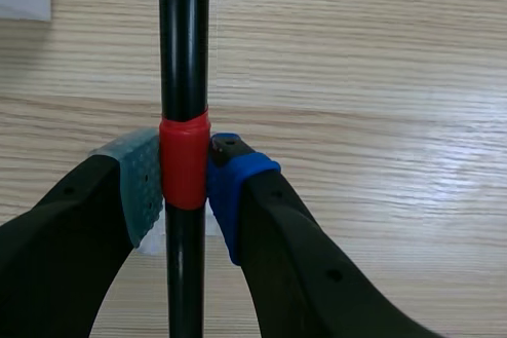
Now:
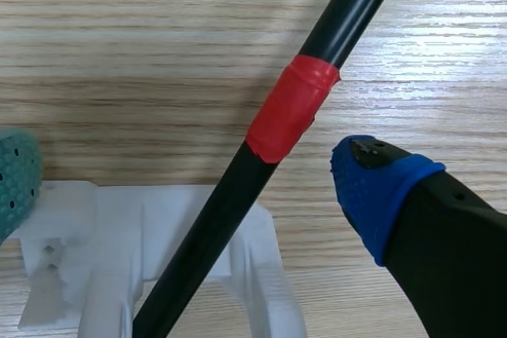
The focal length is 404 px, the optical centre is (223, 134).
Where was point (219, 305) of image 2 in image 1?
[217, 267]
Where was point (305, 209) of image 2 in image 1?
hidden
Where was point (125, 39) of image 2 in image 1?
hidden
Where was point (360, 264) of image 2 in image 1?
hidden
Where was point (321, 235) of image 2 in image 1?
hidden
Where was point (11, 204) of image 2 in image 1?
on the gripper
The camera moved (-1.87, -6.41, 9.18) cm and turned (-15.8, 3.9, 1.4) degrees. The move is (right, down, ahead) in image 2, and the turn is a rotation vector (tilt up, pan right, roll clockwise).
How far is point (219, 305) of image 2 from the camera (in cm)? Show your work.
In image 1: (217, 267)
Lens distortion: small
Without the rotation = (217, 267) rotated by (15.8, -3.9, -1.4) degrees = (192, 152)
Shift in y = 152 - 305 = -153 px
Pixels from centre = 152 - 134 = 18 px
Depth = (focal length * move down - pixels from centre * move ahead) / shift = (404 * (-6.41) - 18 * 9.18) / (-153) = (-2589.64 - 165.24) / (-153) = -2754.88 / (-153) = 18.0 cm
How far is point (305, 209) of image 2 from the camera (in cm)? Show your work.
In image 1: hidden, so can't triangulate
Depth by eye: about 16.2 cm
